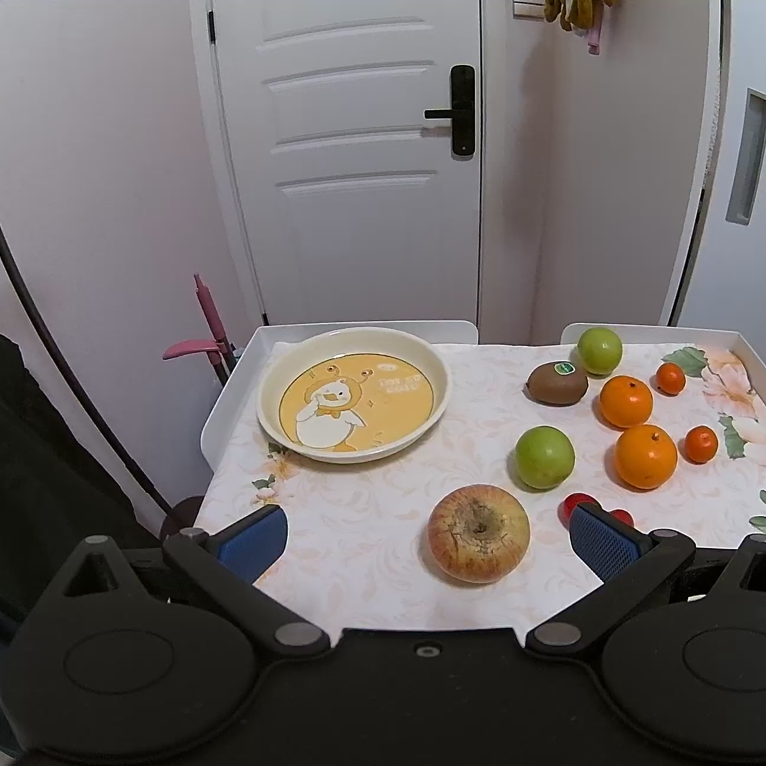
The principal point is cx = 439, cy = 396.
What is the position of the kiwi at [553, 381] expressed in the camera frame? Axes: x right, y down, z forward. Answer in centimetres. (12.9, -2.7, 44.3)
